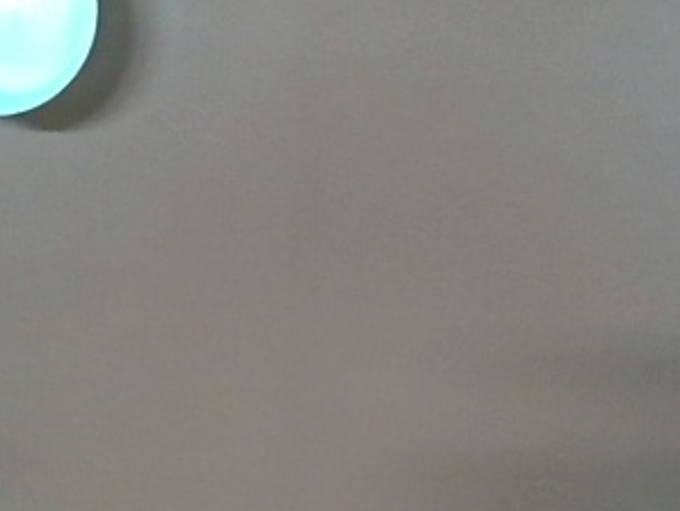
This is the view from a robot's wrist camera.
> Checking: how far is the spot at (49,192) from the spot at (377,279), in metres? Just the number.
0.21
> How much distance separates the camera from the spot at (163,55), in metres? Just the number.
0.53
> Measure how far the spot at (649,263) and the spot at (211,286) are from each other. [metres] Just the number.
0.27
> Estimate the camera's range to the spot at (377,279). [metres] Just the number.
0.55
